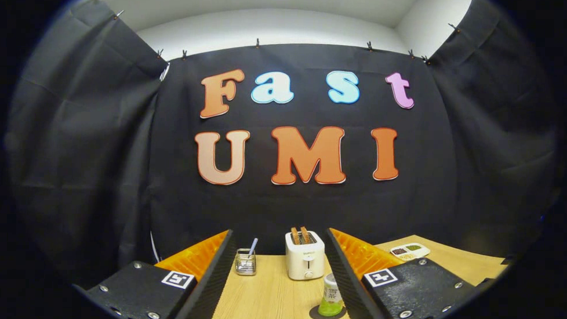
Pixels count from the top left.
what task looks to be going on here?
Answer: Probably making toast.
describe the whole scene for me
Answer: A light wood table holds a white toaster, a clear container with a utensil in it, a small green container and a tray with dark and green contents. Behind it hangs a black curtain with big letters spelling Fast UMI. Two gripper fingers with orange parts and square markers come in from the bottom.
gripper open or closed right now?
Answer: It's open.
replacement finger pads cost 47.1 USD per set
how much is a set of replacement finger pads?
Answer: A set costs 47.1 USD.
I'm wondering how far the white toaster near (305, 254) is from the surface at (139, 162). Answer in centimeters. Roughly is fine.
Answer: 91
